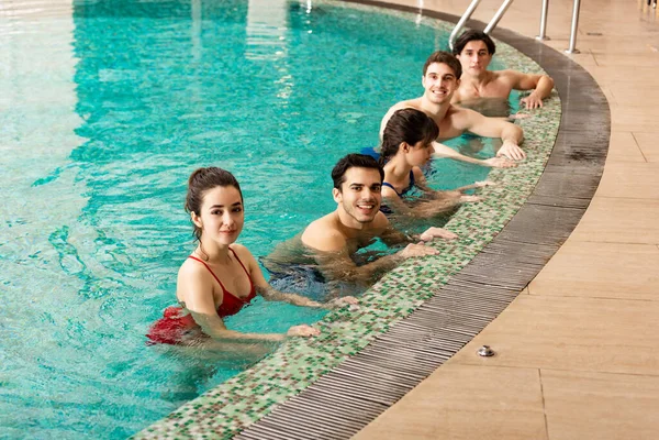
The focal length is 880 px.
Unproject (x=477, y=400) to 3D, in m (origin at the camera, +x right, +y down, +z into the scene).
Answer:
(0.49, 0.60, 2.92)

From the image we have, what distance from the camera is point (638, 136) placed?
6.16 meters

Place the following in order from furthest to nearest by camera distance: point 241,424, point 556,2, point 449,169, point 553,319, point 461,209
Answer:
1. point 556,2
2. point 449,169
3. point 461,209
4. point 553,319
5. point 241,424

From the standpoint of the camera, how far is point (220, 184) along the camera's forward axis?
3.68 meters

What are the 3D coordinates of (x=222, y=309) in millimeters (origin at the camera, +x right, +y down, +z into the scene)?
(-476, 398, 3902)

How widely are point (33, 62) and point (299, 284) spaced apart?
604 centimetres

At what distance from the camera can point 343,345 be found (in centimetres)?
334

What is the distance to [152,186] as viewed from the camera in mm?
6133

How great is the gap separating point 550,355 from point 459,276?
79 cm

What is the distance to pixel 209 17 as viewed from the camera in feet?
38.5

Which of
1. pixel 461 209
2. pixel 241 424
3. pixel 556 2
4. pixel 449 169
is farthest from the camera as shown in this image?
pixel 556 2

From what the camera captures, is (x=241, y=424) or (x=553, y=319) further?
(x=553, y=319)

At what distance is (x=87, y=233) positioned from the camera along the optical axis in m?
5.38

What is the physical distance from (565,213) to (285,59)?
5499 mm

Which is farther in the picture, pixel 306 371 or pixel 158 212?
pixel 158 212

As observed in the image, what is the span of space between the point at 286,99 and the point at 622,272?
4.75 m

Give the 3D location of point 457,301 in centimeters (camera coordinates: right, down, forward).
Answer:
(54, 34, 368)

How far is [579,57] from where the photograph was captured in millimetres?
8883

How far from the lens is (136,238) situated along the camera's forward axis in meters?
5.32

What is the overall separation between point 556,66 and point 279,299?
534cm

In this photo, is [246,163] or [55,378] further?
[246,163]

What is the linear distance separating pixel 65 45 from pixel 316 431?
8.32 m

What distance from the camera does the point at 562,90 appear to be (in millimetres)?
7504
